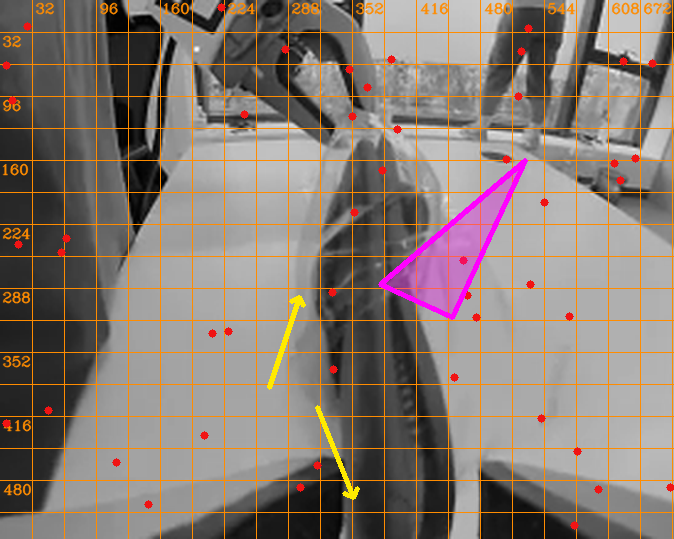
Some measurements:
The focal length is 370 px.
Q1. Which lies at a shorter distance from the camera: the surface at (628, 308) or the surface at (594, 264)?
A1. the surface at (628, 308)

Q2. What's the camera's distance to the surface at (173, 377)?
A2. roughly 21.8 cm

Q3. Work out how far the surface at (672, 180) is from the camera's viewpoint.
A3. roughly 215.3 cm

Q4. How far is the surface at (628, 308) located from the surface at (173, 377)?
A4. roughly 35.4 cm

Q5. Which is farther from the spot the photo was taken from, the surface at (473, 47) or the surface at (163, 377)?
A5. the surface at (473, 47)

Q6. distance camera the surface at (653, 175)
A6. roughly 232.2 cm

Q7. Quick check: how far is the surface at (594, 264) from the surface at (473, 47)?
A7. roughly 229.4 cm

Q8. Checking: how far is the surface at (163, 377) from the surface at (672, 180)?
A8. roughly 342.0 cm

